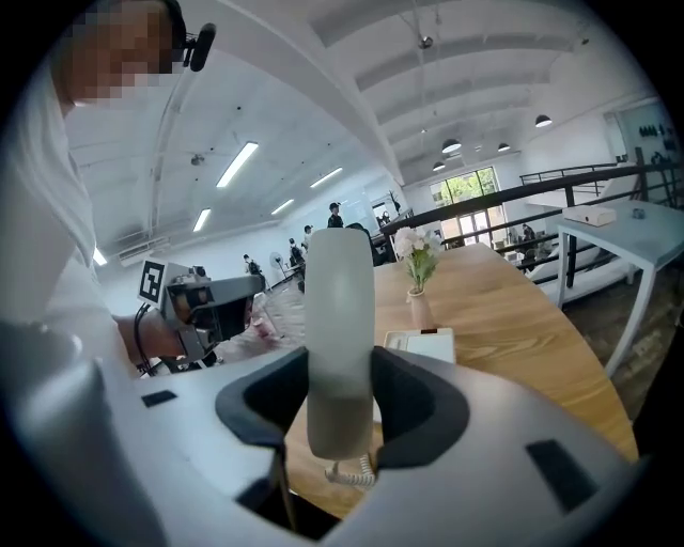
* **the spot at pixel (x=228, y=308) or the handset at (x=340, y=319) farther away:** spot at pixel (x=228, y=308)
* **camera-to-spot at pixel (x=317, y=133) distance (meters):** 3.19
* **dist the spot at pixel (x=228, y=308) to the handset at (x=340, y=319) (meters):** 0.20
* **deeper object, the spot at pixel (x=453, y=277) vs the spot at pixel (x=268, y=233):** spot at pixel (x=268, y=233)
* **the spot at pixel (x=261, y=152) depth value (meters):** 3.02
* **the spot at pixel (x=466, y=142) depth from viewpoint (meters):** 3.94
